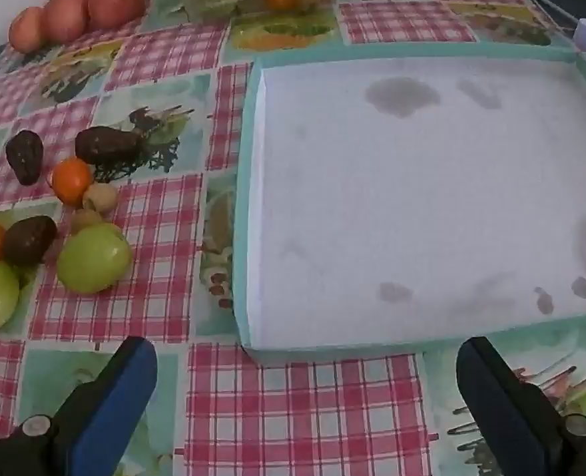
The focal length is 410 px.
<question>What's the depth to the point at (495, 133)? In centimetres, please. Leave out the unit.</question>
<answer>26.7</answer>
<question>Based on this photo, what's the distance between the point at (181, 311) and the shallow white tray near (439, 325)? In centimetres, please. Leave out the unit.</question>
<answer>14.4</answer>
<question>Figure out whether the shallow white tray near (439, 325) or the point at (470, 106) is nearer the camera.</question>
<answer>shallow white tray near (439, 325)</answer>
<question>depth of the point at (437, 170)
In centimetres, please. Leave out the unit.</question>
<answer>25.5</answer>
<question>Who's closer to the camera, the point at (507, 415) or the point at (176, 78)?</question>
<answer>point at (507, 415)</answer>
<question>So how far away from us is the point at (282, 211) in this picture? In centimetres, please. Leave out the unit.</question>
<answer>25.2</answer>
